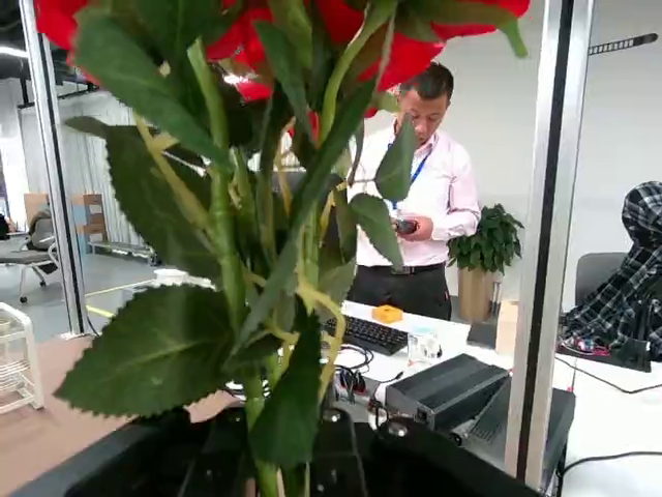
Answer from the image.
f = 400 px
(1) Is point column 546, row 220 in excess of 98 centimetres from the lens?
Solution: No
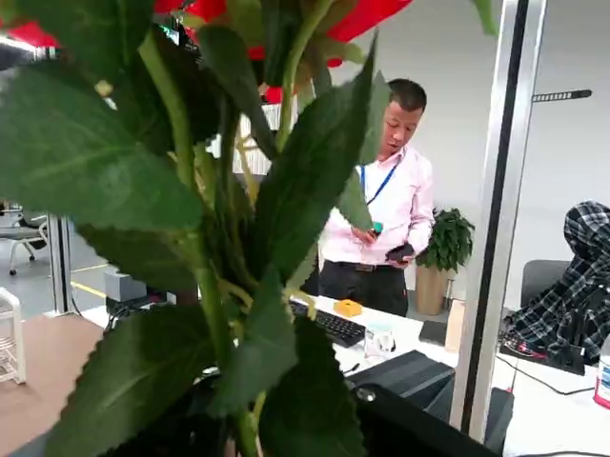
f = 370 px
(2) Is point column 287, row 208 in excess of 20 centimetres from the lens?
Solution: No
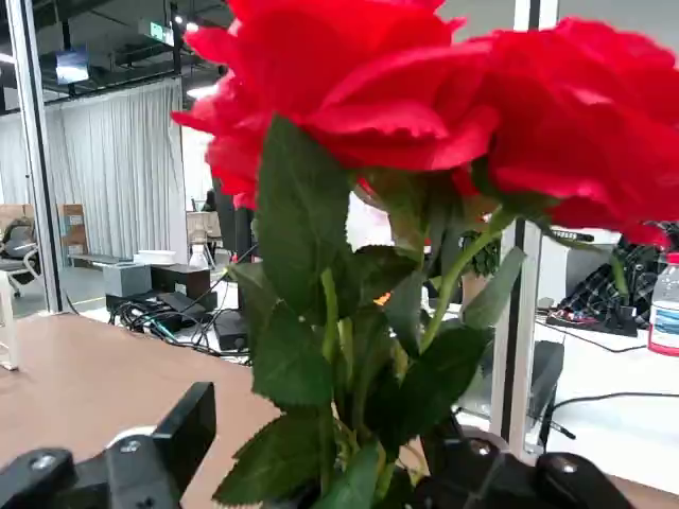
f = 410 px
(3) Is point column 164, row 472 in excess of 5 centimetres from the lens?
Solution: Yes
